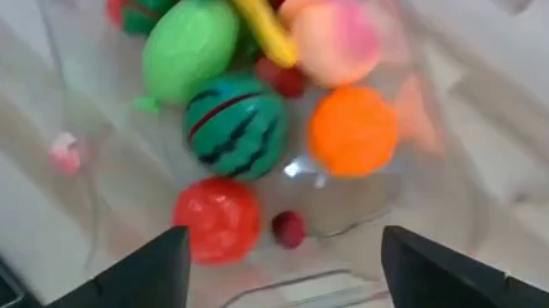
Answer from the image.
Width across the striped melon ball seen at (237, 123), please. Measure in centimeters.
5.9 cm
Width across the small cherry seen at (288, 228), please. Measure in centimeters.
2.1 cm
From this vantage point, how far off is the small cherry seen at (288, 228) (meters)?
0.248 m
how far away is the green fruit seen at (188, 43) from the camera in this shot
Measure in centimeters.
23.0 cm
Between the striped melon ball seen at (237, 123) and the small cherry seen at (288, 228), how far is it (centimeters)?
7.6 cm
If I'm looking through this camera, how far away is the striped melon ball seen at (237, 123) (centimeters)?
20.9 cm
